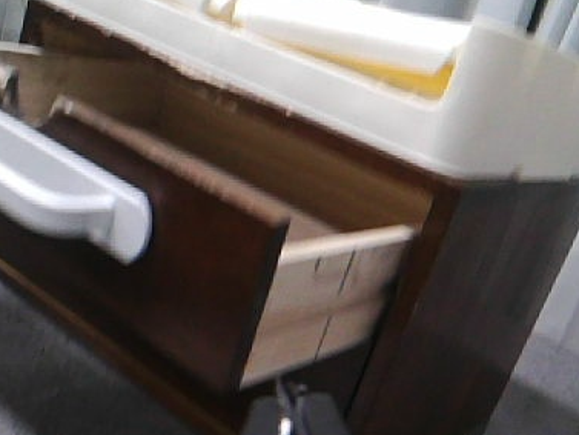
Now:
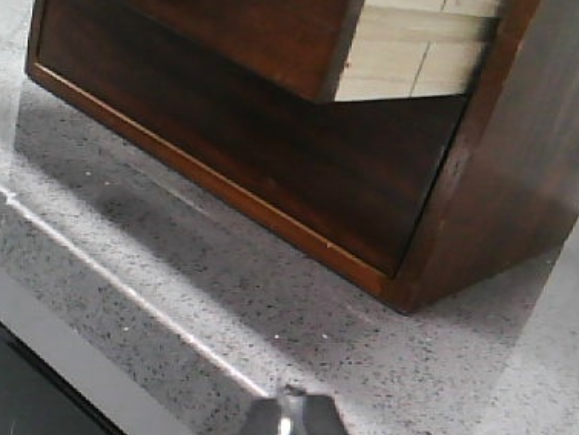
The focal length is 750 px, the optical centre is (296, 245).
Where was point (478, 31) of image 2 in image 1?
[378, 292]
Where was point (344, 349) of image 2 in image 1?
out of view
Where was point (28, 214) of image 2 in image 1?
out of view
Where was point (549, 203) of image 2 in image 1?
[467, 396]
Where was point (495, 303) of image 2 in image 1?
out of view
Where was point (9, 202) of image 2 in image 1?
out of view
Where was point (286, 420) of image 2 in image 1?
on the gripper
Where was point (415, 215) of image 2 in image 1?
out of view
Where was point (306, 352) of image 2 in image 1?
out of view
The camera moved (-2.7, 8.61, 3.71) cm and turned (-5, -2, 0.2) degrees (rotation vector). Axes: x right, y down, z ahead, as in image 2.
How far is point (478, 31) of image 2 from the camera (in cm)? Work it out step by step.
In image 1: (378, 292)
Lens distortion: small
Corrected for the turn = (378, 292) rotated by (5, 2, -0.2) degrees = (405, 226)
Shift in y = 226 - 31 = 195 px
Pixels from centre = 226 - 245 = -19 px
Depth = (focal length * move down - pixels from centre * move ahead) / shift = (750 * 8.61 - (-19) * 3.71) / 195 = (6457.5 - (-70.49)) / 195 = 6527.99 / 195 = 33.5 cm
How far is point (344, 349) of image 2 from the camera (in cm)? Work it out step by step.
In image 1: out of view, so can't triangulate
Estimated depth ≈ 34.5 cm
